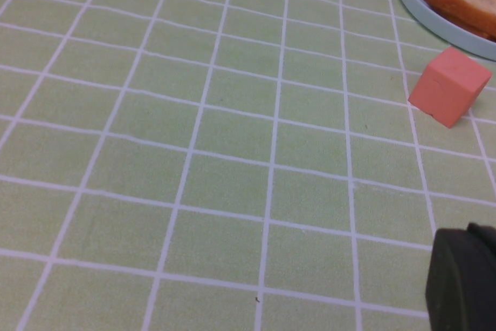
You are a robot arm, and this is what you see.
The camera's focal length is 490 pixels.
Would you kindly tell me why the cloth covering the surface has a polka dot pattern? It doesn't; it has a grid of pale lines.
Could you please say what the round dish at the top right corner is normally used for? Holding or serving food
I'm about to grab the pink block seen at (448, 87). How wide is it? 3.9 centimeters
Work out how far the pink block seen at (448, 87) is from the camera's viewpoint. 33.0 centimeters
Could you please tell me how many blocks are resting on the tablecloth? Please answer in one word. One
